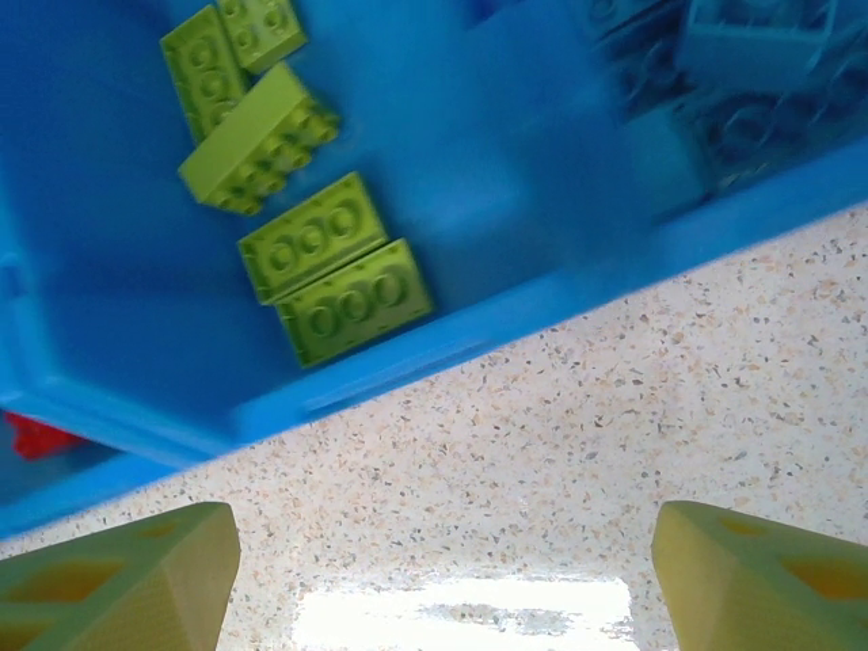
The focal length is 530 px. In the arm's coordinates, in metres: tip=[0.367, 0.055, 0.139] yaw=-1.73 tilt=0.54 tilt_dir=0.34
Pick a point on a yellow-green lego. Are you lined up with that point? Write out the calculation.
Yellow-green lego: pixel (209, 80)
Going straight down, the gripper lands at: (530, 419)
Gap right in the image ≈ -0.140 m
Gap up in the image ≈ 0.151 m
Image right, in the arm's axes = (cos(yaw), sin(yaw)) = (cos(-1.73), sin(-1.73)) = (-0.159, -0.987)
Image up, in the arm's axes = (-sin(yaw), cos(yaw)) = (0.987, -0.159)
Move = gap right × image right + gap up × image up = -0.140 × (-0.159, -0.987) + 0.151 × (0.987, -0.159) = (0.171, 0.114) m
New position = tip + move = (0.367, 0.055) + (0.171, 0.114) = (0.538, 0.169) m
Distance to move = √(0.171² + 0.114²) = 0.206 m
Lined up (within 0.02 m)? 0.206 ≥ 0.02, so no
